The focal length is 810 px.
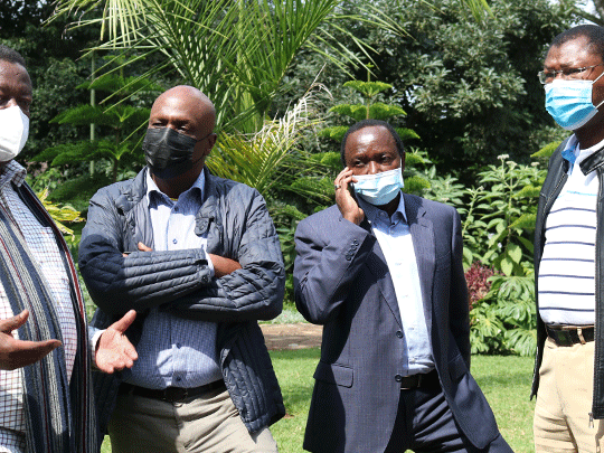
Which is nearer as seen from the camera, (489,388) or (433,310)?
(433,310)

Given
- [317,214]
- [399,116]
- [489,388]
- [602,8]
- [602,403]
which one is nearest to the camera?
[602,403]

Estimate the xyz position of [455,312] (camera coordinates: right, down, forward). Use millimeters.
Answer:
(693, 388, 3629)

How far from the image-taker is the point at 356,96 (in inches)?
558

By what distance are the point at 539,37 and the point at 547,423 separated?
556 inches

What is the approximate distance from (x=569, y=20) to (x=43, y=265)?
15.6m

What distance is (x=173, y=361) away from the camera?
2.88m

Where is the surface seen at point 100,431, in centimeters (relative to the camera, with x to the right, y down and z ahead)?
(-71, 72, 285)

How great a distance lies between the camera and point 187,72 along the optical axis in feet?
20.3

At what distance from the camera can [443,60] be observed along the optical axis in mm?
15479

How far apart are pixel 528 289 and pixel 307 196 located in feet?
12.4

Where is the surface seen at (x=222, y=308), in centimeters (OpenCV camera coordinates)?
(-28, 29, 286)

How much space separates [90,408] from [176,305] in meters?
0.46

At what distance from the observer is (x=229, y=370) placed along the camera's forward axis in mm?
2890

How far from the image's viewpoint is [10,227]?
8.14 feet

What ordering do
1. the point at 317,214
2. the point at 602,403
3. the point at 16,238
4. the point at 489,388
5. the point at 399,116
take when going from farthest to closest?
the point at 399,116
the point at 489,388
the point at 317,214
the point at 602,403
the point at 16,238

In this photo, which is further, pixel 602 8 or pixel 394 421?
pixel 602 8

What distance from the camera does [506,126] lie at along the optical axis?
606 inches

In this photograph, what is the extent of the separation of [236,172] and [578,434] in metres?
3.67

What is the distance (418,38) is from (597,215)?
13.0 metres

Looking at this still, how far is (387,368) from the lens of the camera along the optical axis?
10.7 feet

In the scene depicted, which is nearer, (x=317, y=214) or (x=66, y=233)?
(x=317, y=214)

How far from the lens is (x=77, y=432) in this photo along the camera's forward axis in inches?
101
